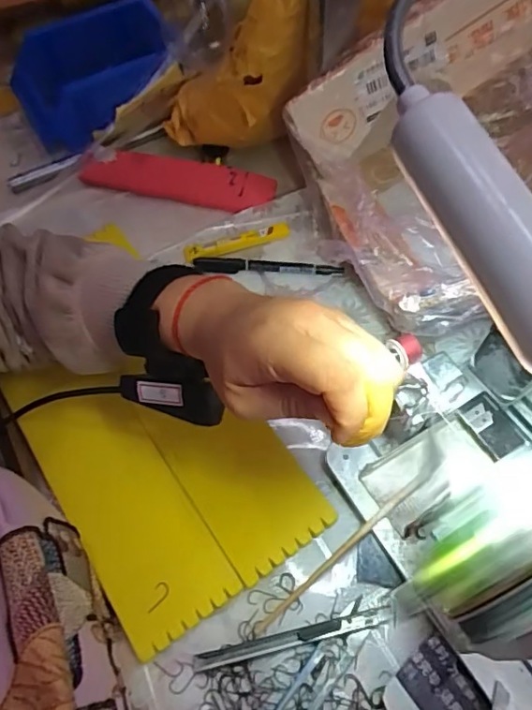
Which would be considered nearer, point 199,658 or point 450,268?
point 199,658

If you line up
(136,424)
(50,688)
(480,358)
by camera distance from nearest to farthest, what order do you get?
(50,688), (480,358), (136,424)

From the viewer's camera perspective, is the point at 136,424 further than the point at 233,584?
Yes

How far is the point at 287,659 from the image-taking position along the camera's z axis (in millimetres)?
360

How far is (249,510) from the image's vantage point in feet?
1.289

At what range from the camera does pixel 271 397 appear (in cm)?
26.8

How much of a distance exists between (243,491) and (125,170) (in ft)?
1.207

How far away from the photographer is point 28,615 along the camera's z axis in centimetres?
27.4

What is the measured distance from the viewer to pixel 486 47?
0.431 meters

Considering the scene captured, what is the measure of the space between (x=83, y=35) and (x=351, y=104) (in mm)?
364

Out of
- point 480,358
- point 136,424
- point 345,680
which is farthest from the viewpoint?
point 136,424

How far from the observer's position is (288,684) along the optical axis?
0.354 m

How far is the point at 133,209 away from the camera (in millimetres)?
580

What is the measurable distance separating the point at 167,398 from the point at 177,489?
0.082 m

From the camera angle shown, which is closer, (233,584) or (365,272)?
(233,584)

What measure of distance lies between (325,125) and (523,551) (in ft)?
1.214

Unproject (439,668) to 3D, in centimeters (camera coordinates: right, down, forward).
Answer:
(11.0, 19.9, 34.8)

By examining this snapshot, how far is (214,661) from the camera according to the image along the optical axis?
35.6cm

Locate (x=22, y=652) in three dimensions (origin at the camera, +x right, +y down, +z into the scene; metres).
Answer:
(-0.118, 0.144, 0.266)

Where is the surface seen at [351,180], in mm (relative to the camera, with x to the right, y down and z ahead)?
(72, -147, 460)

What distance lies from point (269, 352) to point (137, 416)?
0.224m

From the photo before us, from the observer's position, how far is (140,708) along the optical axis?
35.1 centimetres

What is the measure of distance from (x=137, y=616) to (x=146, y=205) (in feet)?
1.294
